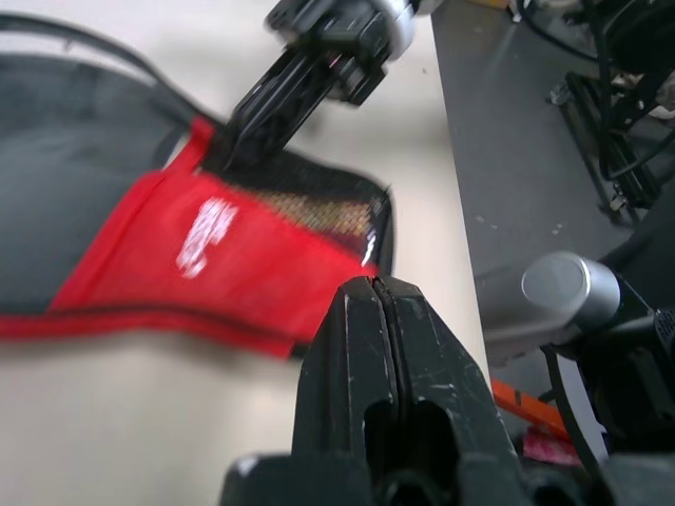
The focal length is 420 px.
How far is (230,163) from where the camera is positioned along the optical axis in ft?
0.715

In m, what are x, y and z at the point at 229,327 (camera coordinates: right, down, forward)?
(-0.040, 0.028, 0.158)

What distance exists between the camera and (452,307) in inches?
8.24

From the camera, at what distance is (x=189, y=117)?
0.229 metres

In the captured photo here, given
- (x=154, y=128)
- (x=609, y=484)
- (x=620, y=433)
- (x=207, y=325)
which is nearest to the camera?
(x=609, y=484)

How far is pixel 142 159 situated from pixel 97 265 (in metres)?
0.068

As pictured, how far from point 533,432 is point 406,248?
30.95 inches

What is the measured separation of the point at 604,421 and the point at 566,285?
0.367 feet

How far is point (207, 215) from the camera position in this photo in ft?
0.584

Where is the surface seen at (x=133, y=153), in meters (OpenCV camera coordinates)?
(-0.099, -0.050, 0.203)

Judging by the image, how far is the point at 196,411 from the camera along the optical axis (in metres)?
0.160

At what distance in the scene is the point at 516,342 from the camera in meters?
0.408

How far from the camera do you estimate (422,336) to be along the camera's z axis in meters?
0.070

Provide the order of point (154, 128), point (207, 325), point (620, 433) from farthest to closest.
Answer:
point (620, 433), point (154, 128), point (207, 325)

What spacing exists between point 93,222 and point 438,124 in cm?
23.1

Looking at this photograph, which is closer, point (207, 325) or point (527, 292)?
point (207, 325)

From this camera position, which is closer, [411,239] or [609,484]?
[609,484]

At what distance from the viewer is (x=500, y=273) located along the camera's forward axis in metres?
0.425

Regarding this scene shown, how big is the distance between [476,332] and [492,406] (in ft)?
0.495

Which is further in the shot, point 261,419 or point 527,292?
point 527,292

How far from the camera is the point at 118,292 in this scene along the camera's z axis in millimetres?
154

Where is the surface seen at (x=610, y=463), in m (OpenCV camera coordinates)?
(0.034, 0.026, 0.051)
